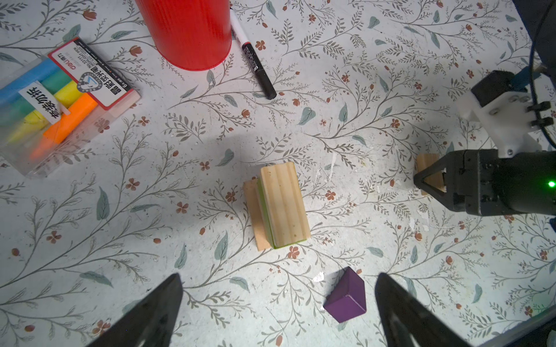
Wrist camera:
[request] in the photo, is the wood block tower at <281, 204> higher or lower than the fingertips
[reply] Higher
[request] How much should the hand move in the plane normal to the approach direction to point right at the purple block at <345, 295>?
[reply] 7.9 centimetres to the right, then 13.1 centimetres down
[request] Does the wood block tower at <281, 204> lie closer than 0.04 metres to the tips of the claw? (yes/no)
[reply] No
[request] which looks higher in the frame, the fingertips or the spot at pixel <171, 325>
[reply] The fingertips
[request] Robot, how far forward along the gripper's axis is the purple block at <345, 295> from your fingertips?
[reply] 8.0 centimetres
